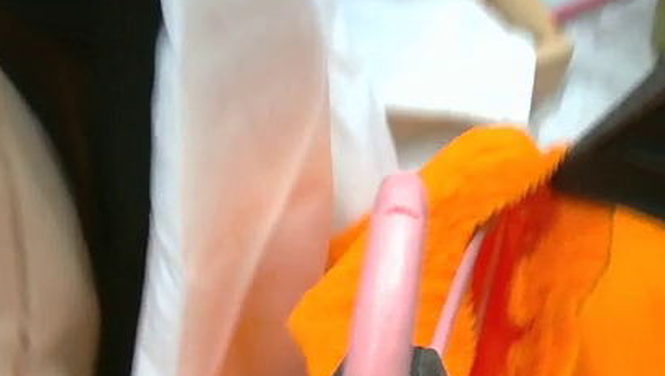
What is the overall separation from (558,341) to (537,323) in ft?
0.037

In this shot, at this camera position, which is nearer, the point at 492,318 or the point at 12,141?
the point at 12,141

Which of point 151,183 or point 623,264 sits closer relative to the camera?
point 151,183

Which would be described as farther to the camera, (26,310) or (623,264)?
(623,264)

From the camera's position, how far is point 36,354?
0.256 meters

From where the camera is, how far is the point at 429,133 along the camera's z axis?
536 millimetres

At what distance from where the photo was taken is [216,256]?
271 millimetres

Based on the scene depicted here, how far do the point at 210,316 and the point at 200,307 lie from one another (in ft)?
0.040

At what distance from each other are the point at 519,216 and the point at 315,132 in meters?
0.092

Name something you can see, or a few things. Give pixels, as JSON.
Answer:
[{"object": "pink hanger", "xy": [391, 258]}]

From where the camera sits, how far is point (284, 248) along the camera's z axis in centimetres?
32.3

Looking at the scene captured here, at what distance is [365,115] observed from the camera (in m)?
0.465

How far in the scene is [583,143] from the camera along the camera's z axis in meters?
0.233

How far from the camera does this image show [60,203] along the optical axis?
0.250 meters

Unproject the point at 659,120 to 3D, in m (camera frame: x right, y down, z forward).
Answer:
(0.099, -0.021, 0.204)

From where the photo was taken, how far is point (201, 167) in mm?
241

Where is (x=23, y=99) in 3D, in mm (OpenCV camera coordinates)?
(-90, -25, 225)

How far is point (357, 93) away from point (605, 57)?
0.260m
